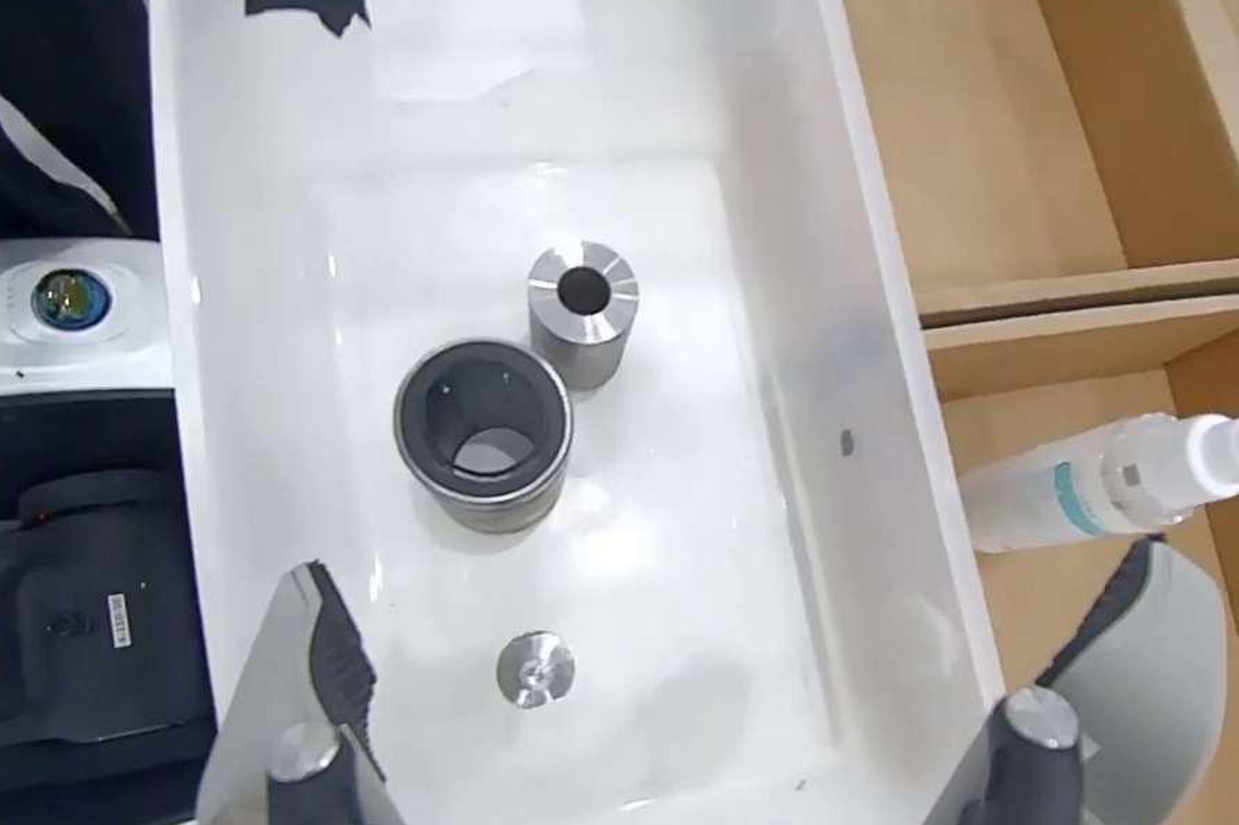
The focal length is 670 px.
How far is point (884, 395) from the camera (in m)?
0.21
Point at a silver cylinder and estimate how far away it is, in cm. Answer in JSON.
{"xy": [580, 321], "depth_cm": 22.6}
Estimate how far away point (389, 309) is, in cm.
26.2
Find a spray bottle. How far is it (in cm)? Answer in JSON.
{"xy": [1127, 485], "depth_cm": 20.8}
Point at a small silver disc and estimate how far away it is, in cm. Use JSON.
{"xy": [537, 669], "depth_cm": 25.7}
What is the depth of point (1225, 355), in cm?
30.6
